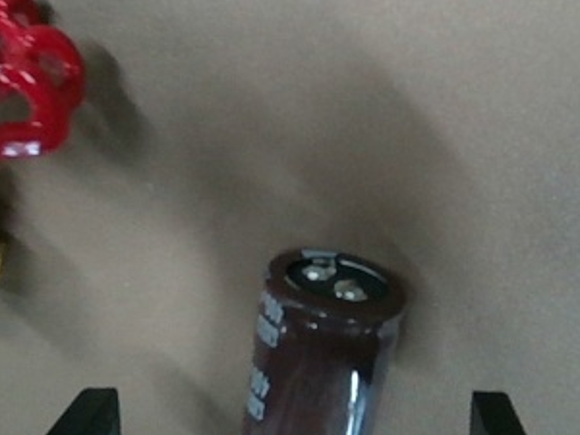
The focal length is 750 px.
**Question:** the depth at the electrolytic capacitor at [316, 414]? (Unit: cm)
**Answer:** About 15.3 cm.

**Question:** Can you tell how far the point at [521, 74] is from the camera? (Unit: cm)
**Answer:** About 15.2 cm.

**Question:** Relative to the camera, is the point at [551, 370] farther off than the point at [372, 354]? Write 1 for yes and 0 for no.
**Answer:** 1

**Question:** Is the point at [115, 248] nearer to the point the photo was taken from than the point at [281, 339]? Write 1 for yes and 0 for no.
**Answer:** 0

**Question:** Tell me how far into the scene the point at [238, 358] sits, measured from the camera. (Unit: cm)
**Answer:** About 18.1 cm.

**Question:** How far would I have to move to get from the point at [551, 370] to the electrolytic capacitor at [316, 414] in a straight line? (Unit: cm)
**Answer:** About 6.0 cm.

